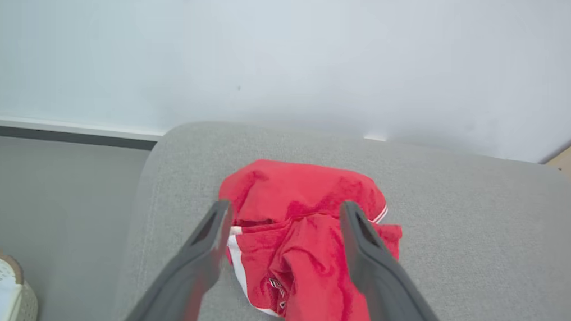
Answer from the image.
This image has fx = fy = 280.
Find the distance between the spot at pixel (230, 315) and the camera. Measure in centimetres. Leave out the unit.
24.5
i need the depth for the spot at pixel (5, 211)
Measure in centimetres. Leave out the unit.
60.1
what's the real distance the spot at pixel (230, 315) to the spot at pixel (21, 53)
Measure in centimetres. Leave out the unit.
69.4
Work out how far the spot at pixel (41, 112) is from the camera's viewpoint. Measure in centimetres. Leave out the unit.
67.7
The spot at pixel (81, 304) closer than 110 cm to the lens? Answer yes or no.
Yes.
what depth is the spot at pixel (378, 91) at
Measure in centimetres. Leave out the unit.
65.8
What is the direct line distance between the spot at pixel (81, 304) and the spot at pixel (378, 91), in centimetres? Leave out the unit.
76.7
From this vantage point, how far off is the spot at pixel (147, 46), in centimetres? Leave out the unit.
57.6
